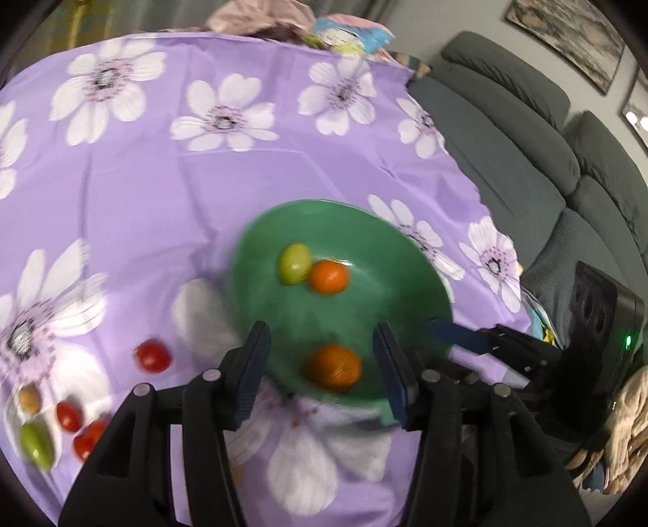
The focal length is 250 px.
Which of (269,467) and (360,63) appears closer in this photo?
(269,467)

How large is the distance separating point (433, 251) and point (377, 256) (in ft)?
0.666

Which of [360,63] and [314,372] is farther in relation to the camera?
[360,63]

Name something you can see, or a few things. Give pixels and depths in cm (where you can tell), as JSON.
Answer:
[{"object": "small red tomato", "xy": [152, 356], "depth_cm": 15.4}, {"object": "green oval fruit", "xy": [36, 445]}, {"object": "small yellow-green fruit", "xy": [295, 262], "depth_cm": 25.5}, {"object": "round green plastic bowl", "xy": [405, 259], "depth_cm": 27.3}, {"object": "little brown fruit", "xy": [28, 397]}]

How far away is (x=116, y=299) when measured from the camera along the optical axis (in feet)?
0.519

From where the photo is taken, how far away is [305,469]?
13.6 centimetres

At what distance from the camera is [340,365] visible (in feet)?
0.612

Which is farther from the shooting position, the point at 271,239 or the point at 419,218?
the point at 419,218

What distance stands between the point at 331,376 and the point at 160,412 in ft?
0.467

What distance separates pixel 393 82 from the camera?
0.586m

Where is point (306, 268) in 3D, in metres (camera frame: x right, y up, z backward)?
(-0.020, -0.004, -0.262)

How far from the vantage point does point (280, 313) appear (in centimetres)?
24.2

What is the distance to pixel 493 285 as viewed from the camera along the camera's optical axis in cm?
46.8

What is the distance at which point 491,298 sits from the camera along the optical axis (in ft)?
1.422

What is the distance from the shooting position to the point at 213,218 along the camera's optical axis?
27.4cm

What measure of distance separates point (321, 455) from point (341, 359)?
8.0 cm

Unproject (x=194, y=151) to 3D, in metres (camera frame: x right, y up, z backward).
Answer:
(-0.223, 0.195, -0.350)
